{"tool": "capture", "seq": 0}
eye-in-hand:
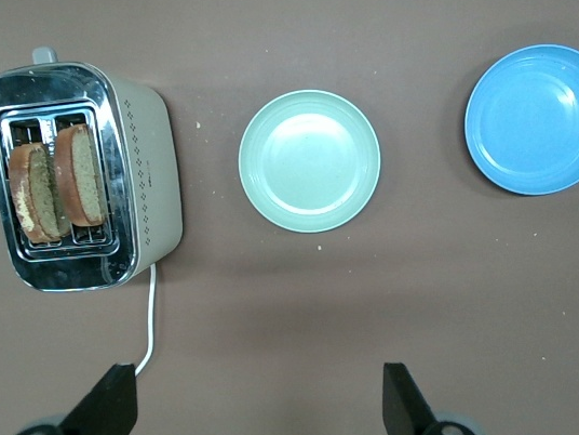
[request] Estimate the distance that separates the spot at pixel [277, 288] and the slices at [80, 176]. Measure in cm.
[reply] 33.3 cm
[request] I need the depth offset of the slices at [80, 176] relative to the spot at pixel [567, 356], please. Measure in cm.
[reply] -21.4 cm
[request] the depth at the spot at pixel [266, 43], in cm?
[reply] 58.9 cm
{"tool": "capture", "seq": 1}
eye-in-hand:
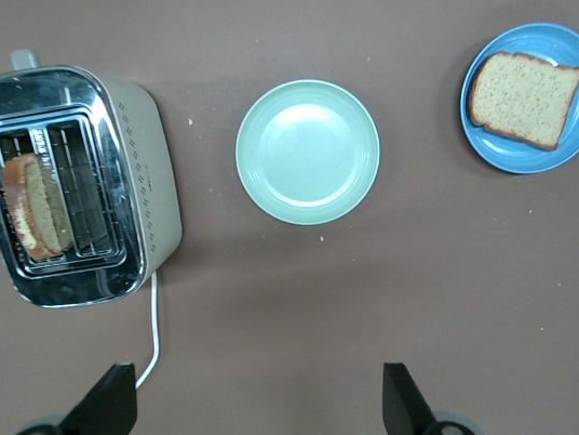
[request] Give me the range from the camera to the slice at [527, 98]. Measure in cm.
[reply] 56.4 cm
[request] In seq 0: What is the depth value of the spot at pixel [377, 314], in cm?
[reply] 64.1 cm
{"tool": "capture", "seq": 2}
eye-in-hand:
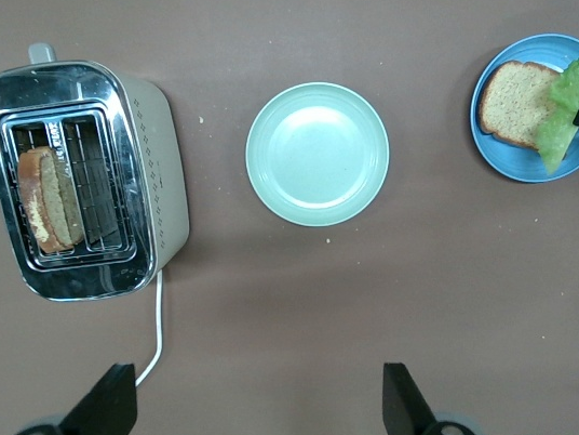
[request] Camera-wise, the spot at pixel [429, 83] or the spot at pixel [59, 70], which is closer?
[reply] the spot at pixel [59, 70]
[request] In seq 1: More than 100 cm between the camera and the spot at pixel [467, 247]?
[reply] no
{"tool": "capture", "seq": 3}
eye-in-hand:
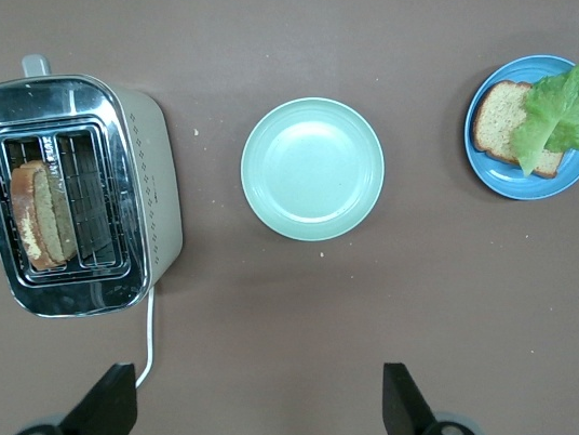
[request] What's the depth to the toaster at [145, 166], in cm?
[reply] 45.6 cm
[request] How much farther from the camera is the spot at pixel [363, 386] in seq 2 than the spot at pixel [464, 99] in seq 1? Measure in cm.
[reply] 10.7 cm
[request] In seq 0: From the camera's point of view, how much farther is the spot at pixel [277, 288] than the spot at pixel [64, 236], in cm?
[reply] 18.4 cm
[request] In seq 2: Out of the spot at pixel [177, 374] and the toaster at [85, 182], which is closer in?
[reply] the toaster at [85, 182]
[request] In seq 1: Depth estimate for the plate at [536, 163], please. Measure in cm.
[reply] 59.0 cm
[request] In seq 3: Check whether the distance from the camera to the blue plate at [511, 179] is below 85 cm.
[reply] yes
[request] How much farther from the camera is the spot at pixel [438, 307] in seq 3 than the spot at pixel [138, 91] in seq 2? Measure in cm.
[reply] 19.0 cm
